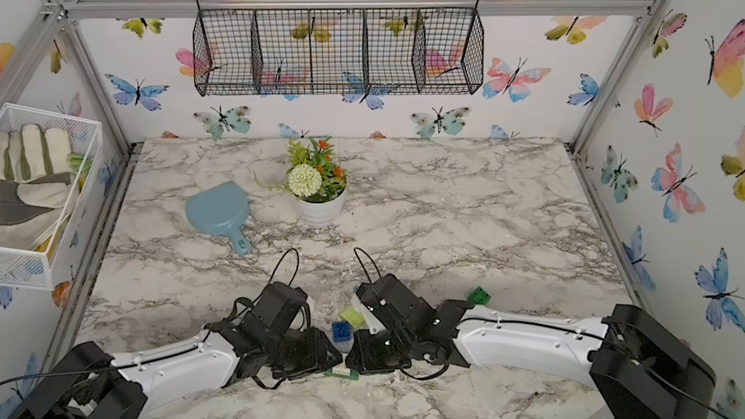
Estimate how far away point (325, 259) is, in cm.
102.6
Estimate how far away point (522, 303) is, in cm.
96.4
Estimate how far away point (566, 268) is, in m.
1.013
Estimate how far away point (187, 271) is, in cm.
101.2
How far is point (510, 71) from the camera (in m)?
1.107
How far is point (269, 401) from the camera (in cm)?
84.3
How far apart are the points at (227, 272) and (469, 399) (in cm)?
52.9
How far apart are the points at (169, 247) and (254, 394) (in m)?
0.378
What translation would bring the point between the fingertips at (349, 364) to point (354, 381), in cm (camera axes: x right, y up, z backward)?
0.9, -3.8, -1.9
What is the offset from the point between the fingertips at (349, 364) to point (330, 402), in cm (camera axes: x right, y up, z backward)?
-3.5, -6.5, 0.5
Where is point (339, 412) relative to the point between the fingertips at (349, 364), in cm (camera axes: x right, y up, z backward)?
-1.8, -8.0, 1.2
